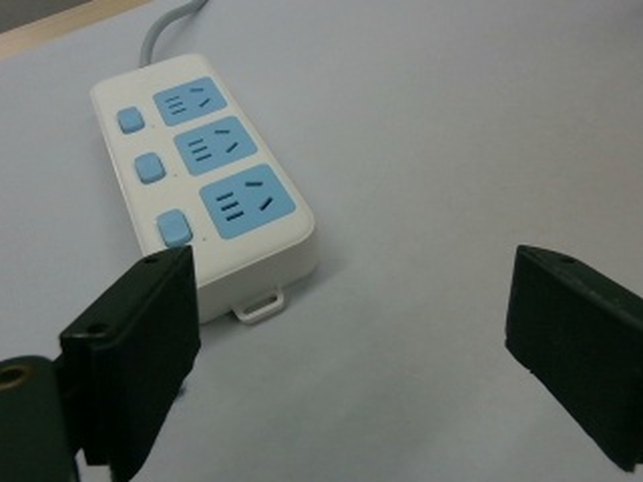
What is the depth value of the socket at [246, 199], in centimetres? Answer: The depth is 19.2 centimetres.
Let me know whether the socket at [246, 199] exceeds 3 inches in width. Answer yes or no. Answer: No
